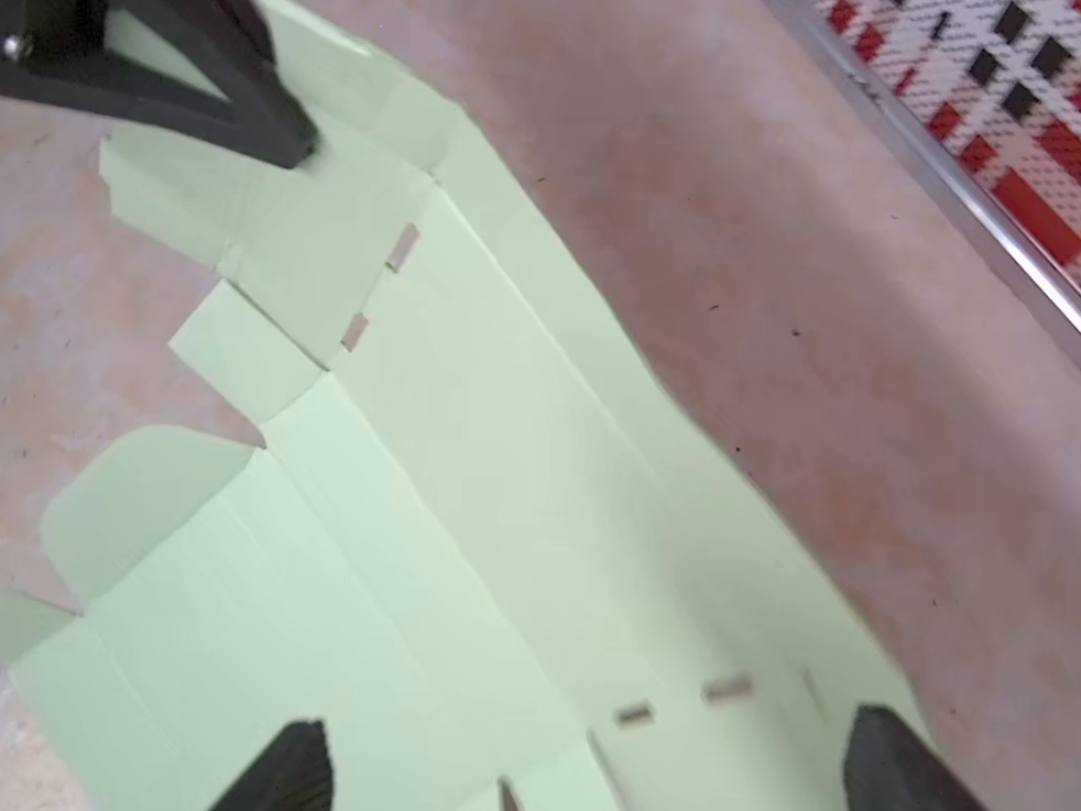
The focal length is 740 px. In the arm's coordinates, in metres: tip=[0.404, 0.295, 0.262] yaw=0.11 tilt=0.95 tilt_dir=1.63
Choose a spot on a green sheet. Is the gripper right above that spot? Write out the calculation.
Green sheet: at (417, 349)
Going straight down, the gripper lands at: (533, 762)
Error right in the image ≈ -0.040 m
Error up in the image ≈ 0.103 m
Image right, in the arm's axes = (cos(yaw), sin(yaw)) = (cos(0.11), sin(0.11)) = (0.994, 0.110)
Image up, in the arm's axes = (-sin(yaw), cos(yaw)) = (-0.110, 0.994)
Move = error right × image right + error up × image up = -0.040 × (0.994, 0.110) + 0.103 × (-0.110, 0.994) = (-0.051, 0.098) m
Target = tip + move = (0.404, 0.295) + (-0.051, 0.098) = (0.353, 0.393) m
Length of the move = √((-0.051)² + 0.098²) = 0.110 m
Lined up (within 0.02 m)? 0.110 ≥ 0.02, so no
